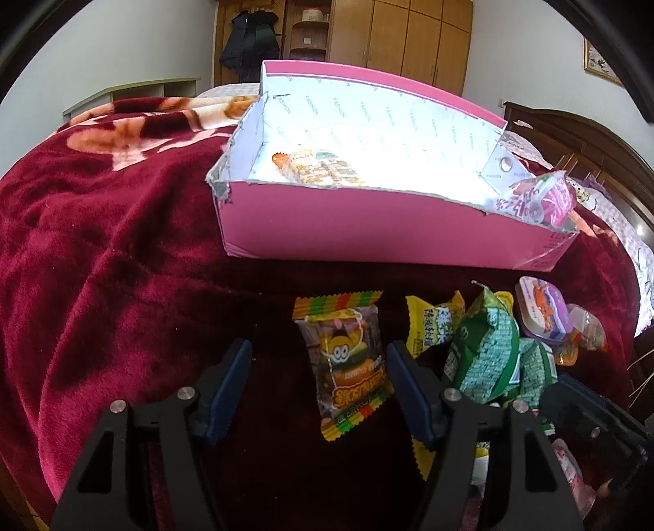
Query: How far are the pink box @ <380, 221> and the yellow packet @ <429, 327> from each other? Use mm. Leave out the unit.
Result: 59
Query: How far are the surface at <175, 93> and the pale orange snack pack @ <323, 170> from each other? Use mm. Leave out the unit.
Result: 2023
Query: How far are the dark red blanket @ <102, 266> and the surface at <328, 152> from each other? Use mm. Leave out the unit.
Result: 168
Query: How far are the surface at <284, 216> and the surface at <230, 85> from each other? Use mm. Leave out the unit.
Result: 1129
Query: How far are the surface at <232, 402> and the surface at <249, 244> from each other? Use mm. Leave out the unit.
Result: 74
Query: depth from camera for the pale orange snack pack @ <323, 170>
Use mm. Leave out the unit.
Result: 150
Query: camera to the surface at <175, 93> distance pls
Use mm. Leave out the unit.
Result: 1264
